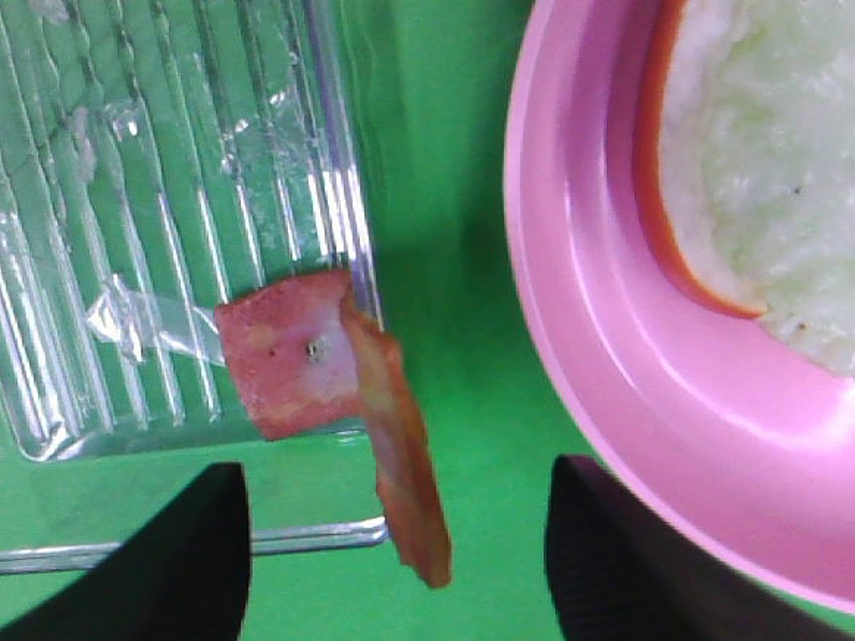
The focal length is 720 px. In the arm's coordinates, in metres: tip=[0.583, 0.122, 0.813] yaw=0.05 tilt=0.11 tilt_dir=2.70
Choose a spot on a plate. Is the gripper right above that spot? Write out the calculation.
Plate: pixel (738, 440)
Spot straight below the gripper: (394, 509)
Gap right in the image ≈ 0.081 m
Gap up in the image ≈ -0.016 m (measured parallel to the ground, though from here the point appears above the landing spot)
Image right, in the arm's axes = (cos(yaw), sin(yaw)) = (cos(0.05), sin(0.05)) = (0.999, 0.050)
Image up, in the arm's axes = (-sin(yaw), cos(yaw)) = (-0.050, 0.999)
Move = gap right × image right + gap up × image up = 0.081 × (0.999, 0.050) + (-0.016) × (-0.050, 0.999) = (0.082, -0.012) m
Target = tip + move = (0.583, 0.122) + (0.082, -0.012) = (0.665, 0.110) m
Distance to move = √(0.082² + (-0.012)²) = 0.083 m
Lined up (within 0.02 m)? 0.083 ≥ 0.02, so no
